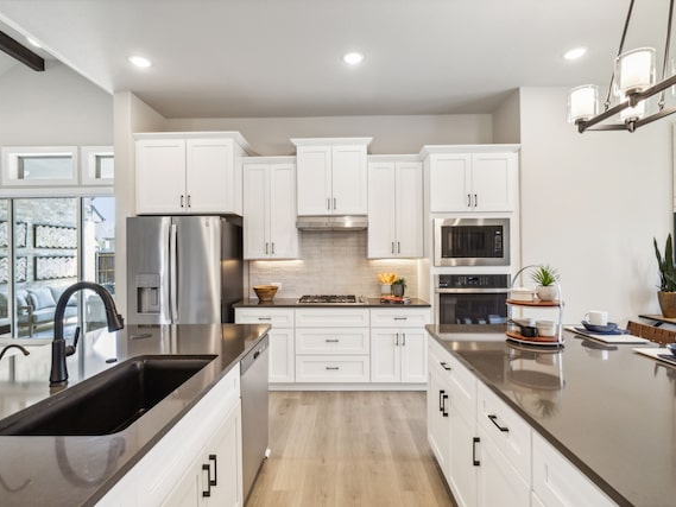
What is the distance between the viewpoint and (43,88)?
14.3 feet

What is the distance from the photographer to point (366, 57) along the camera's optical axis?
2997mm

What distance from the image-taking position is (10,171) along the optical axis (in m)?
4.36

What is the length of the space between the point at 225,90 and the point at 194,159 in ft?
2.44

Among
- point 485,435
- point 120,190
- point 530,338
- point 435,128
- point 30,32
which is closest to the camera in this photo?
point 485,435

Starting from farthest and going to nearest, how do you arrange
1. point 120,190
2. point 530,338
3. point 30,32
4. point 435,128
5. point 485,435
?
point 435,128 > point 120,190 > point 30,32 > point 530,338 > point 485,435

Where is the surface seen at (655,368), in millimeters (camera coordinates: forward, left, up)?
(1449, -1251, -455)

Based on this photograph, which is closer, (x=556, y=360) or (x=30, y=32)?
(x=556, y=360)

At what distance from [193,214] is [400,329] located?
2393mm

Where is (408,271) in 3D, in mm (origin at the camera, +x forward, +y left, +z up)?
(4229, -812, -207)

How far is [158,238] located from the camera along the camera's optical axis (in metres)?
3.40

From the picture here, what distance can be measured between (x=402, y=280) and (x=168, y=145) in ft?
9.16

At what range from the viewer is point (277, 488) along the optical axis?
2125 millimetres

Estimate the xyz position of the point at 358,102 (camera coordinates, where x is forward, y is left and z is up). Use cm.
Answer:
(388, -21, 161)

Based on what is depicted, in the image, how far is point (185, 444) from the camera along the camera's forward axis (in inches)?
44.7

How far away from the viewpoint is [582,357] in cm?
162

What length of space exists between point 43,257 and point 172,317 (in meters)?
2.50

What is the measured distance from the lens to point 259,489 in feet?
6.93

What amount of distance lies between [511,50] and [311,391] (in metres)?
3.53

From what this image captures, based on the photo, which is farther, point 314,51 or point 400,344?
point 400,344

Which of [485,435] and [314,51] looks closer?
[485,435]

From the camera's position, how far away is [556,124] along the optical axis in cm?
361

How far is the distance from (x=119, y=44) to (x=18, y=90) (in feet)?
8.91
